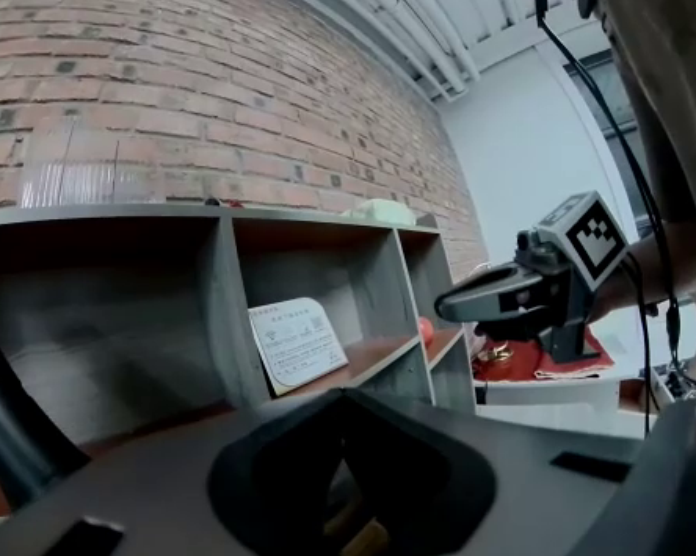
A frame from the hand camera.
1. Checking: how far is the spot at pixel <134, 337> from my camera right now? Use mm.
Maybe 215 millimetres.
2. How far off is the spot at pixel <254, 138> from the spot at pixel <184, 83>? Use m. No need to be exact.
Somewhere around 0.18 metres.
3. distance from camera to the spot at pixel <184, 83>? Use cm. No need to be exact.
31 centimetres.
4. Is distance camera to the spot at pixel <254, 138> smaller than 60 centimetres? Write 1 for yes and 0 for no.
1
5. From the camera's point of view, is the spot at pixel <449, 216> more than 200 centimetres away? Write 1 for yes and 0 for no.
0
